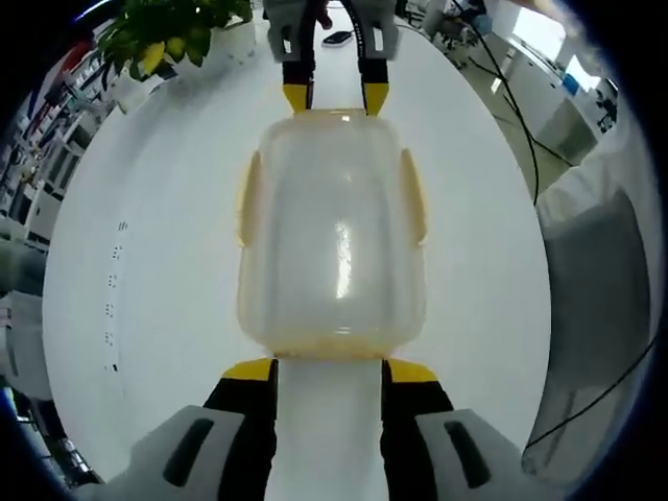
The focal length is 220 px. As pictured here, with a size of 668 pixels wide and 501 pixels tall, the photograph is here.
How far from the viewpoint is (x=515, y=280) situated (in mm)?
184

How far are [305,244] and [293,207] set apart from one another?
1.62 inches

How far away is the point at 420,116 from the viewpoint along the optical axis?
0.24m

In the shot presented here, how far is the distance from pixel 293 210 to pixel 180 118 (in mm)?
327

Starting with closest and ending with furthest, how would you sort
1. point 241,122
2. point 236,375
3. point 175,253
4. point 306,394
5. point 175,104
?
point 236,375 < point 306,394 < point 175,253 < point 241,122 < point 175,104

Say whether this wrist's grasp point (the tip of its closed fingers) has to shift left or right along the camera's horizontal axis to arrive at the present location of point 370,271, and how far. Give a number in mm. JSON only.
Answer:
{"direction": "right", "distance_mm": 35}

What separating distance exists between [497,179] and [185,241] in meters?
0.39

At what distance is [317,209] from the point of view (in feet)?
0.67

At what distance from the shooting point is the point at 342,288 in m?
0.18

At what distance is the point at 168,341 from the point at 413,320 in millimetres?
250

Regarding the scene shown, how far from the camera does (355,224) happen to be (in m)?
0.20

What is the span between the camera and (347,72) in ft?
0.92

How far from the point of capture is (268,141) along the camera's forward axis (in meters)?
0.23

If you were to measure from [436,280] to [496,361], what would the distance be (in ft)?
0.39

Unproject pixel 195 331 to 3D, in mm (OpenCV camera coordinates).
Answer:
(-134, 72, 181)

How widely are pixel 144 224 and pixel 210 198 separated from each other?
11.5cm

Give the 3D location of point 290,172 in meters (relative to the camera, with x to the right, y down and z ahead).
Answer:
(-0.042, -0.091, 0.219)

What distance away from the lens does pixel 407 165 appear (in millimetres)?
219

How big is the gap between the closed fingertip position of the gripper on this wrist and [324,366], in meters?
0.06

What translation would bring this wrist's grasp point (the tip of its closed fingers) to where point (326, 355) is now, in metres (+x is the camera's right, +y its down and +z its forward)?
(-0.001, 0.031, 0.050)

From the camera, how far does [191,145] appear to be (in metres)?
0.24

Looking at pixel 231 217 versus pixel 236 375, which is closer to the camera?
pixel 236 375

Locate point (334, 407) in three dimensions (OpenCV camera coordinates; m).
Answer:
(0.003, 0.130, 0.162)

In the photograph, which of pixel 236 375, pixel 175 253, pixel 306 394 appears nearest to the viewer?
pixel 236 375

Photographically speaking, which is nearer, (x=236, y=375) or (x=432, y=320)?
(x=236, y=375)

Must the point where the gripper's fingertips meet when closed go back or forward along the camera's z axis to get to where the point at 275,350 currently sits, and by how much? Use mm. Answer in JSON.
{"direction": "forward", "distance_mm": 52}

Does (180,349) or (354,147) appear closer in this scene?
(180,349)
